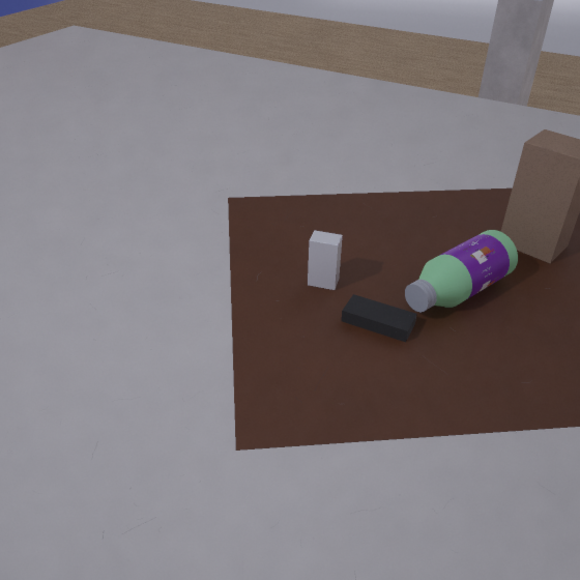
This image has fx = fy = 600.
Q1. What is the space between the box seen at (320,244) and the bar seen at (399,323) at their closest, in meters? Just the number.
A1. 0.029

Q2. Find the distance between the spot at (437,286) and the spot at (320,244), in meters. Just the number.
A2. 0.124

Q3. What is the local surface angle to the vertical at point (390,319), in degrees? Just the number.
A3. 89

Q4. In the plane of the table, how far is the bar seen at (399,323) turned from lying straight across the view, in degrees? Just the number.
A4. 27

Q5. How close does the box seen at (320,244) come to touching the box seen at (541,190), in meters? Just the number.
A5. 0.213

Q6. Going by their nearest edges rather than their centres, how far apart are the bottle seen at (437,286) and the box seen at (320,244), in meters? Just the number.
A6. 0.075

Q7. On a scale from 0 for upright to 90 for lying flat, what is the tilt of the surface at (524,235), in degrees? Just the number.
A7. 0

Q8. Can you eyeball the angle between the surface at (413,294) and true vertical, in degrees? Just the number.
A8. 0

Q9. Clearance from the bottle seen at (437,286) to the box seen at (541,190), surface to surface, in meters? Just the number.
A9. 0.059

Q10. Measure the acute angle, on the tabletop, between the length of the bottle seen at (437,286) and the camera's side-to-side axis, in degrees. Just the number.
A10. 39

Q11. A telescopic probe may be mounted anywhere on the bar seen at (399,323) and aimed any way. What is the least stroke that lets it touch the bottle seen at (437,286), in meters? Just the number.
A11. 0.005

